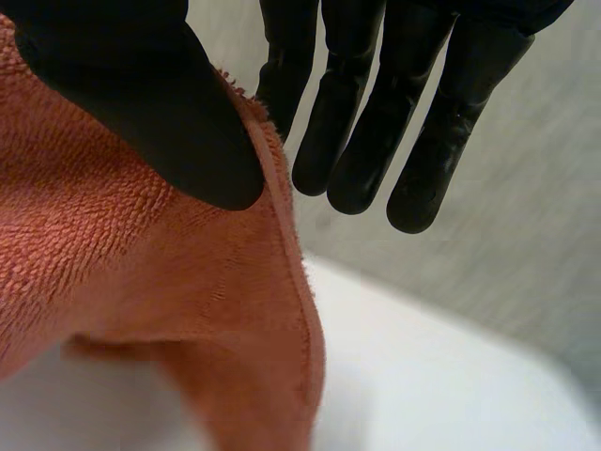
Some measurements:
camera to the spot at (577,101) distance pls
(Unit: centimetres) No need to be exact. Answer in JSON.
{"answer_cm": 53}
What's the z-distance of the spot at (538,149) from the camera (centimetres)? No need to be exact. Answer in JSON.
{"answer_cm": 55}
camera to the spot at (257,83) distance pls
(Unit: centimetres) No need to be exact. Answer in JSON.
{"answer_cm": 66}
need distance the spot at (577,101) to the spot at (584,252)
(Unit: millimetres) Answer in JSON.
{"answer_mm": 226}
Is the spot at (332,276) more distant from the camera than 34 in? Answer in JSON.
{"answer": false}
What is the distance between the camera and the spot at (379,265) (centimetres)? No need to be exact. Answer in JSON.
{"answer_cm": 66}
